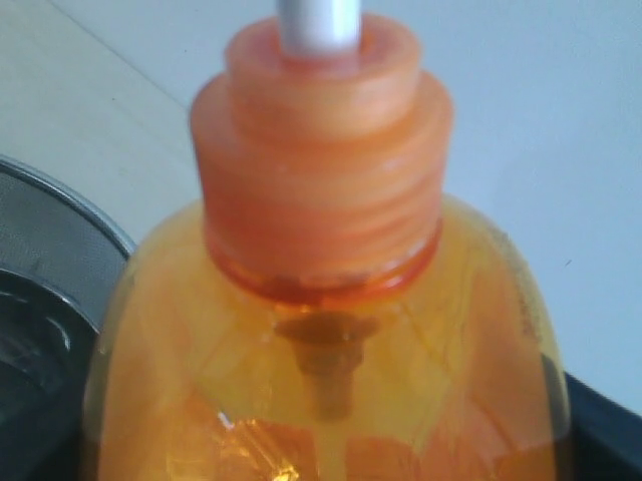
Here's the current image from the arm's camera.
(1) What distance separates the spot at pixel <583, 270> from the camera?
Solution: approximately 34.5 centimeters
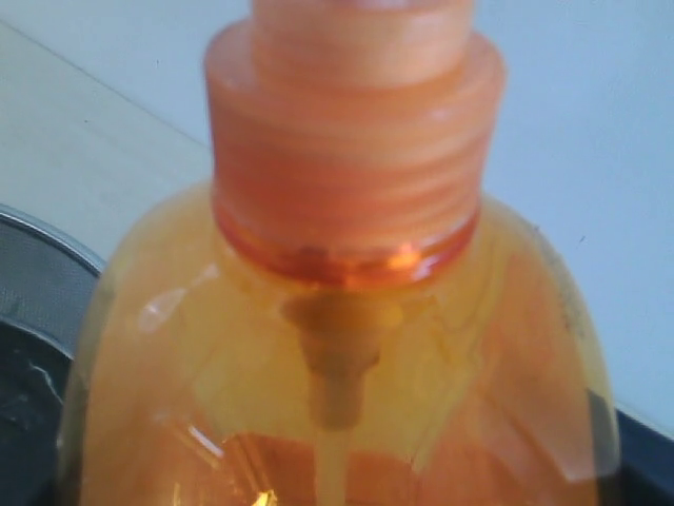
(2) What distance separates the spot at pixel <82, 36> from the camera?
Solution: approximately 44.8 centimeters
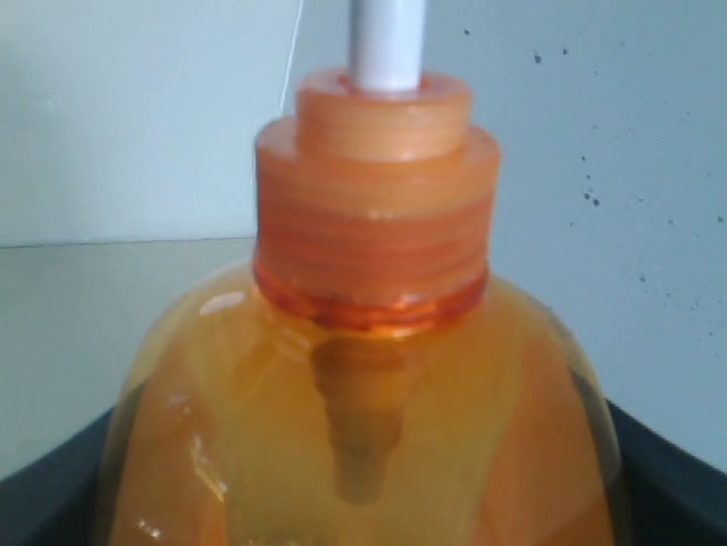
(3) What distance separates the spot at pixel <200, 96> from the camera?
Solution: approximately 78.6 centimeters
